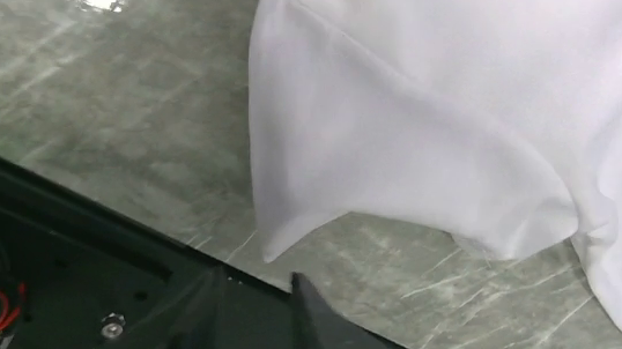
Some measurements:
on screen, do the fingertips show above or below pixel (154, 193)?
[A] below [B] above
A
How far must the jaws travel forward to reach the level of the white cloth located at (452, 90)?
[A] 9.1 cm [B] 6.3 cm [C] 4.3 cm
A
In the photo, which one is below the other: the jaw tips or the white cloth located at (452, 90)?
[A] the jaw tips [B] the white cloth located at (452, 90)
A
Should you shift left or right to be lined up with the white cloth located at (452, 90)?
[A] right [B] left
A
